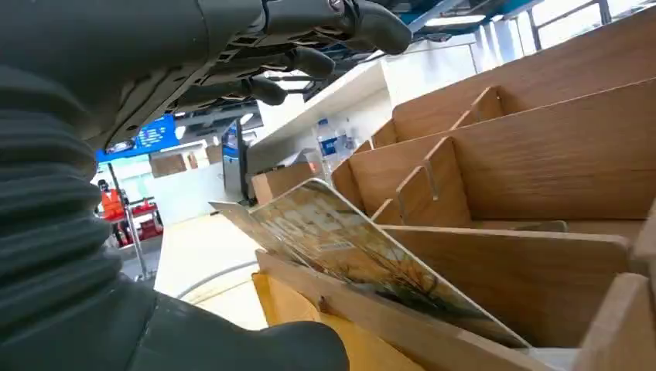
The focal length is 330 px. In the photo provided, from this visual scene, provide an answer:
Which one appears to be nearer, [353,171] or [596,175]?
[596,175]

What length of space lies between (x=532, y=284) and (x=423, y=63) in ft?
1.604

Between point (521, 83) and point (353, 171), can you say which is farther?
point (353, 171)

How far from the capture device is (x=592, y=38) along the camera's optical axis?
153 mm

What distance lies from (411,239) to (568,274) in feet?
0.170

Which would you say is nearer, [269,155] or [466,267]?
[466,267]

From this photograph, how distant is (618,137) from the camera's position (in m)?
0.120

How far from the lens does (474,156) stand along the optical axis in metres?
0.171

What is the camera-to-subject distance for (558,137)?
0.446ft

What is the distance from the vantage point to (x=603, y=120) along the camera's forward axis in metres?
0.122

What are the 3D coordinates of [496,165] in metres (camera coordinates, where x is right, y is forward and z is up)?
(0.078, 0.163, 0.013)

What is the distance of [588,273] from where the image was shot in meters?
0.077

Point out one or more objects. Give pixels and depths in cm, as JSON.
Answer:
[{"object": "box", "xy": [541, 154], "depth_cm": 14.4}]

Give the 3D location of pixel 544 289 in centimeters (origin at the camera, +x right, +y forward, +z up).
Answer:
(5.5, 8.7, -2.6)

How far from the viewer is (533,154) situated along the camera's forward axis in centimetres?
14.6

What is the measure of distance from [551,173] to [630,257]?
0.277 ft

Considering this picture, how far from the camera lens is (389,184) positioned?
23.3cm

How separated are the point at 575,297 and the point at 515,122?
91mm
